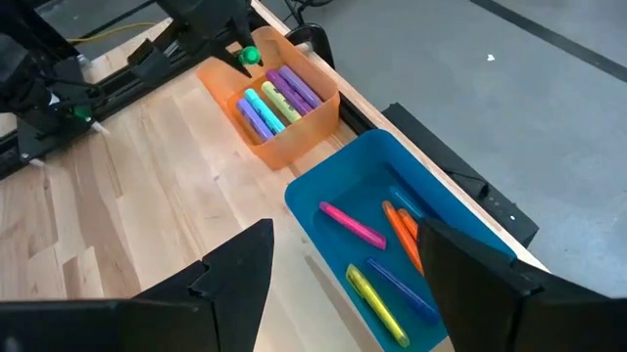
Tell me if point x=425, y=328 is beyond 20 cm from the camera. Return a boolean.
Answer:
True
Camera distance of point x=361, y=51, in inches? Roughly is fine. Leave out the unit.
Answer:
65
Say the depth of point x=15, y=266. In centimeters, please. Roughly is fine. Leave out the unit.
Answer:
42
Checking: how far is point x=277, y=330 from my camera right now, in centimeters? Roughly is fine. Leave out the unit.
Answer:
32
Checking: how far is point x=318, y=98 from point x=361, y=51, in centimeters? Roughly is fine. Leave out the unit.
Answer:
136
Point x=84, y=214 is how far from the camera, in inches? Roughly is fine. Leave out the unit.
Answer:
17
